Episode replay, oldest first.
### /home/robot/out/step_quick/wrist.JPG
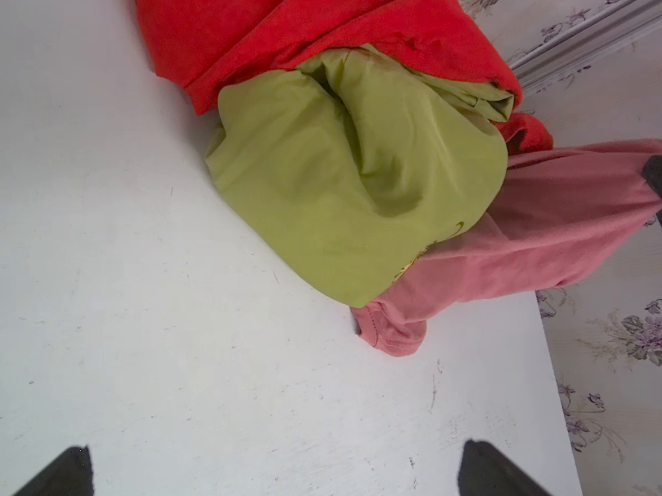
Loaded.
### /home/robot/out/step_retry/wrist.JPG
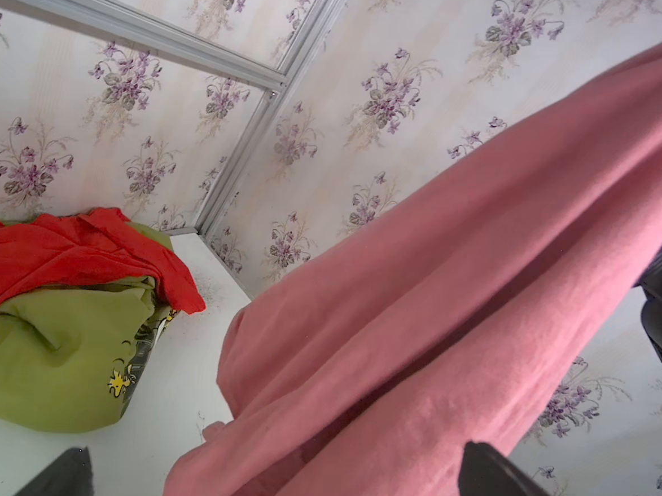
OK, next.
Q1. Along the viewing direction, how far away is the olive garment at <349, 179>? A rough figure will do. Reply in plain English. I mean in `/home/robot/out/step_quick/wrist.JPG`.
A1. The olive garment at <349, 179> has a depth from the camera of 26 cm.

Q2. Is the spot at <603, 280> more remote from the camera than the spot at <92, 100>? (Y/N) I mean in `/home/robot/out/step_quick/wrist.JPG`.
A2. Y

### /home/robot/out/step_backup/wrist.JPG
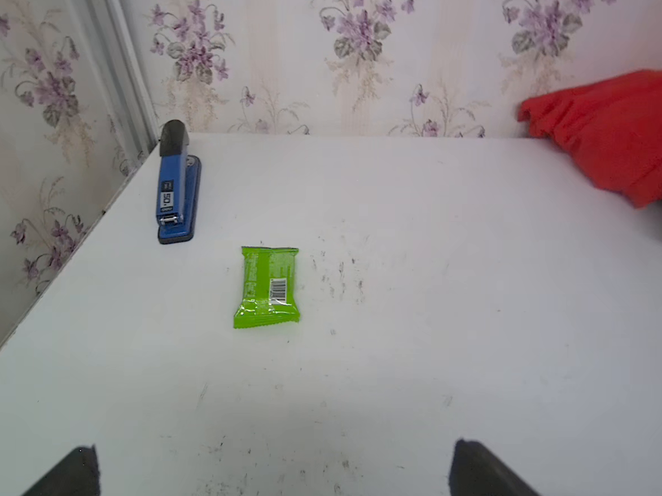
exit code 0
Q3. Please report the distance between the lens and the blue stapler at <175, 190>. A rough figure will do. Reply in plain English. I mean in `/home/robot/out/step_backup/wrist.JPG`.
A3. The blue stapler at <175, 190> has a depth from the camera of 37 cm.

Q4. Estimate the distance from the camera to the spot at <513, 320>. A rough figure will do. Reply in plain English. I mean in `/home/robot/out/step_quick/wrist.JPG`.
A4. The distance between the lens and the spot at <513, 320> is 57 cm.

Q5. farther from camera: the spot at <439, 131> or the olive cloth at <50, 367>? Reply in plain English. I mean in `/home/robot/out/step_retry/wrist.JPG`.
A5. Given the spot at <439, 131> and the olive cloth at <50, 367>, the farther one from the lens is the spot at <439, 131>.

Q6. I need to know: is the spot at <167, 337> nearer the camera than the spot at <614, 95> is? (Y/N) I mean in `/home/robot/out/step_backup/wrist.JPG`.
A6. Y

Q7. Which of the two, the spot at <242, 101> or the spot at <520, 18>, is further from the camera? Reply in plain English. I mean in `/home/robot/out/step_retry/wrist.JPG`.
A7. Of the spot at <242, 101> and the spot at <520, 18>, the one with the larger depth is the spot at <242, 101>.

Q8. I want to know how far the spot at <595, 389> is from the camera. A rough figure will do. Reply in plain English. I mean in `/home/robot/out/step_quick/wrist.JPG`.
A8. The spot at <595, 389> lies at roughly 67 cm from the camera.

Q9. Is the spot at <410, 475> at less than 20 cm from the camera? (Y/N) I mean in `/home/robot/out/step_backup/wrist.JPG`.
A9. N

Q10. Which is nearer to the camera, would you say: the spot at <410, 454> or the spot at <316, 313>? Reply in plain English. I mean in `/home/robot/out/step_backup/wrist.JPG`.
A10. Comparing how far the spot at <410, 454> and the spot at <316, 313> are from the camera, the nearer is the spot at <410, 454>.

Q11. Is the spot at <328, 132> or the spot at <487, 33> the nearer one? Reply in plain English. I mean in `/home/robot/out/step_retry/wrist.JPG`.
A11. Of the spot at <328, 132> and the spot at <487, 33>, the lower depth value goes to the spot at <487, 33>.

